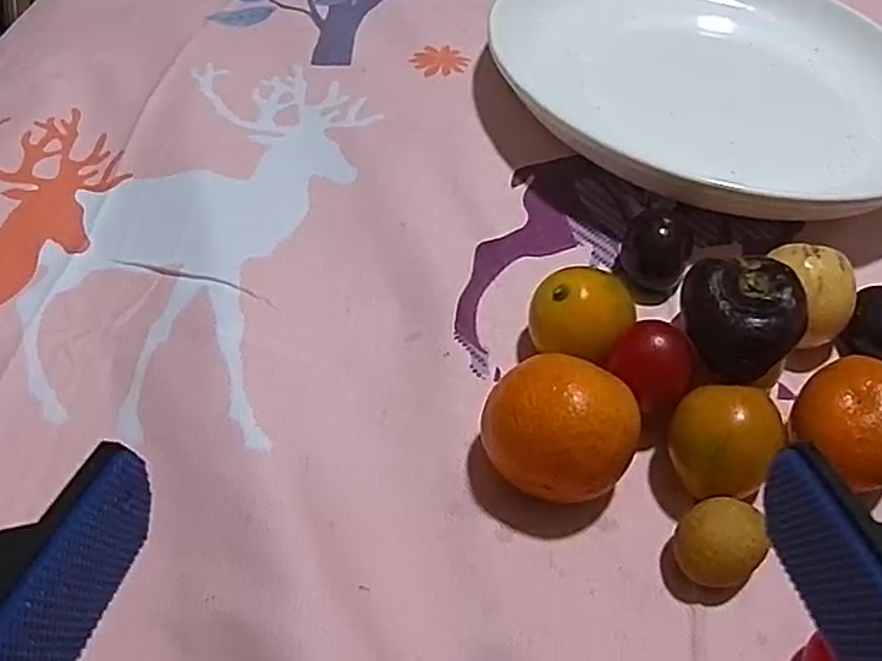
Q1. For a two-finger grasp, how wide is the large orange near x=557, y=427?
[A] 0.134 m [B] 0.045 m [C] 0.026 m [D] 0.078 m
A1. [B]

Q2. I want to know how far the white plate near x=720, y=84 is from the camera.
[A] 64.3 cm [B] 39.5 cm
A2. [B]

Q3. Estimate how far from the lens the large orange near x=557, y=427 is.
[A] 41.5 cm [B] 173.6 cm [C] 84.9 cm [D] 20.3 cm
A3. [D]

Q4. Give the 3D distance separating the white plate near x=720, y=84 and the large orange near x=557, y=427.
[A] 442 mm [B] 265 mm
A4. [B]

